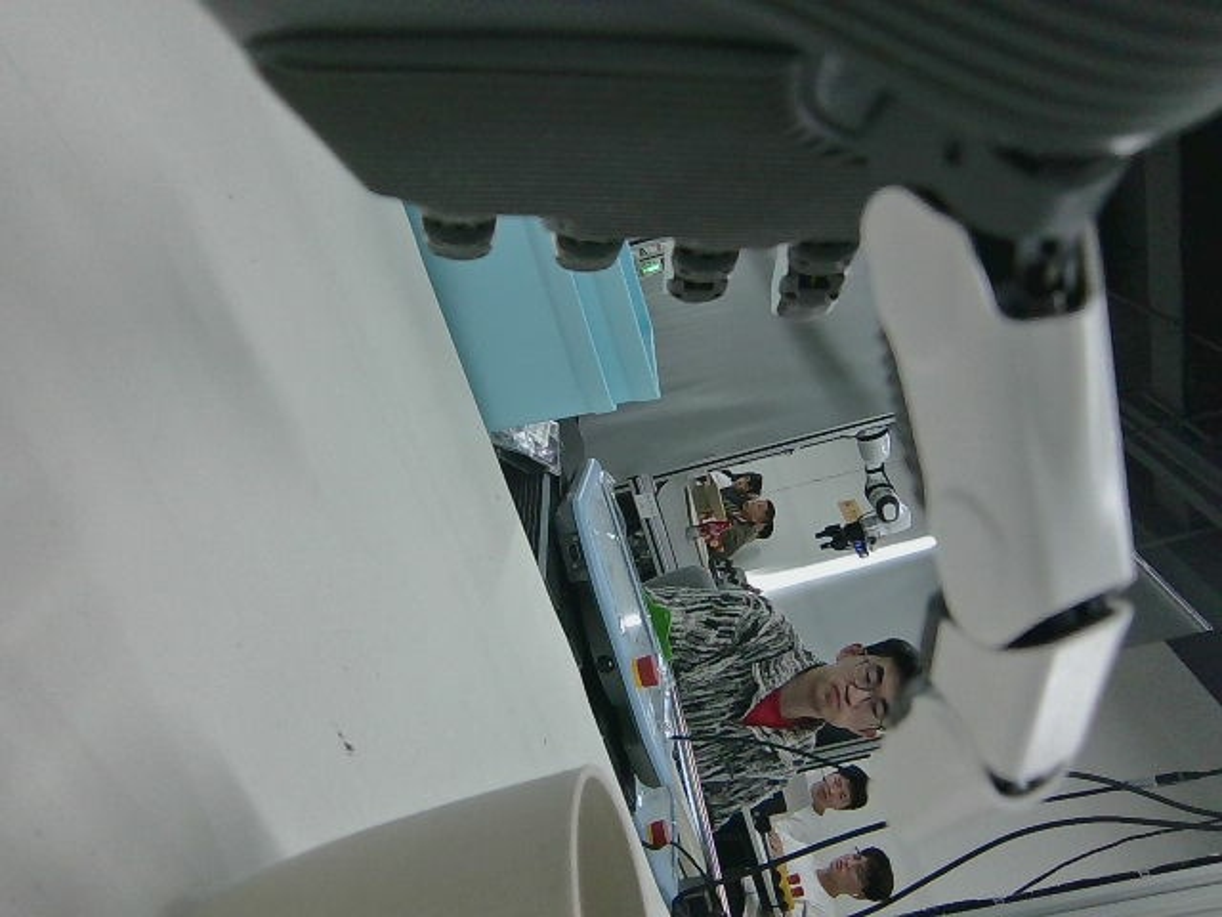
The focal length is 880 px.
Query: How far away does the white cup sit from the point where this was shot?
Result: The depth is 7 inches.
